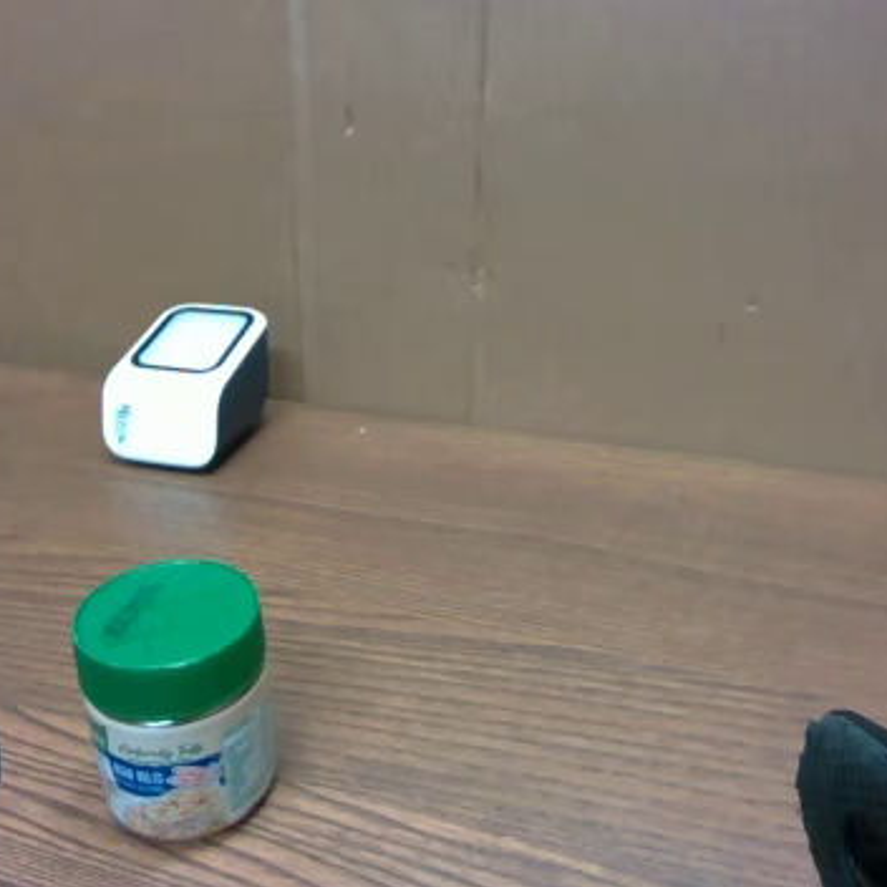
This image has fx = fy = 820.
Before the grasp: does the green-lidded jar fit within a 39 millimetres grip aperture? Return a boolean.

false

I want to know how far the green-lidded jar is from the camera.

approx. 269 millimetres

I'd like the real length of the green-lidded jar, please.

approx. 100 millimetres

